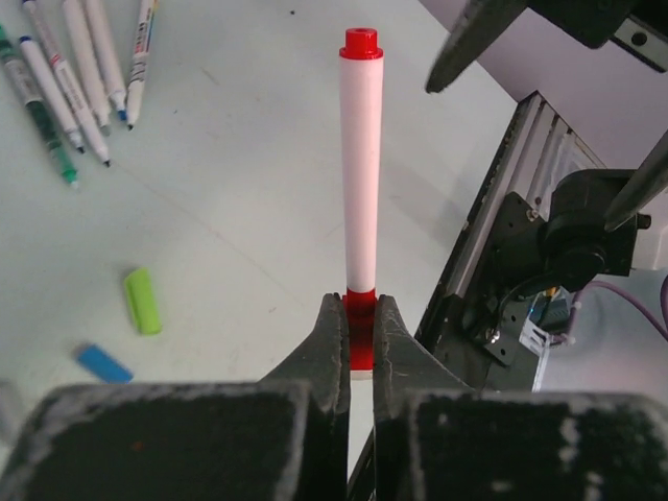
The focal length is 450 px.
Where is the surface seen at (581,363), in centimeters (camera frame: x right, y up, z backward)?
(27.5, -12.6, -47.3)

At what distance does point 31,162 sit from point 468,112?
0.44 m

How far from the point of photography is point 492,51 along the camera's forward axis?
2.024 feet

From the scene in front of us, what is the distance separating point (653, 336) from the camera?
561mm

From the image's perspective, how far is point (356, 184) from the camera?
0.376 ft

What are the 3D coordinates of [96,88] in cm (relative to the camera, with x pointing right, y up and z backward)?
(-16.1, 11.1, -31.9)

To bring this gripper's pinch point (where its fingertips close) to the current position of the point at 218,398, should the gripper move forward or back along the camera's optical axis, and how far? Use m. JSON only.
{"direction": "back", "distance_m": 0.113}

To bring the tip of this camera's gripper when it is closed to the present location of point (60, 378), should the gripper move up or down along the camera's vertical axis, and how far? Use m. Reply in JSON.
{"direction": "down", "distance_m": 0.054}

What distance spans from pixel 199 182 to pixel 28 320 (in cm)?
13.9

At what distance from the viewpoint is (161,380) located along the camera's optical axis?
0.29m

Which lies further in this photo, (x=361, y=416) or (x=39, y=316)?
(x=361, y=416)

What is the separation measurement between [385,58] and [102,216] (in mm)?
337

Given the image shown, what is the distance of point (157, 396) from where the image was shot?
37 mm

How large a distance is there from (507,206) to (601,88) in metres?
0.26

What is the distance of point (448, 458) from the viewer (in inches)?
1.31

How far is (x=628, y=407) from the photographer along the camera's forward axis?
3.2 centimetres

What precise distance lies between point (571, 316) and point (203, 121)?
1.388ft

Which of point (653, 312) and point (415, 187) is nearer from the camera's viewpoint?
point (415, 187)

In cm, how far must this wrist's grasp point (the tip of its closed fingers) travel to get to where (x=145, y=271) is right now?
19.5

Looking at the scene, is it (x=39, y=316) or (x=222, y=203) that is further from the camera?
(x=222, y=203)

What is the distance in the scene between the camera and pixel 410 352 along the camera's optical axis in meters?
0.09

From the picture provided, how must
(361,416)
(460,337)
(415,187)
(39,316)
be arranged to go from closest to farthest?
(39,316), (361,416), (460,337), (415,187)

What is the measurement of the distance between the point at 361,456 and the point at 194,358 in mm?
141

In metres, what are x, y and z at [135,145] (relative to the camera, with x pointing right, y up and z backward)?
(-0.140, 0.074, -0.329)

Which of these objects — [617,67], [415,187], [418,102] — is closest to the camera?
[415,187]

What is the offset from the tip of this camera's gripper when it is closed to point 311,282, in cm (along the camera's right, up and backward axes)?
(-2.7, -0.7, -20.8)

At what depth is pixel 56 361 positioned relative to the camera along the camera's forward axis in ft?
0.87
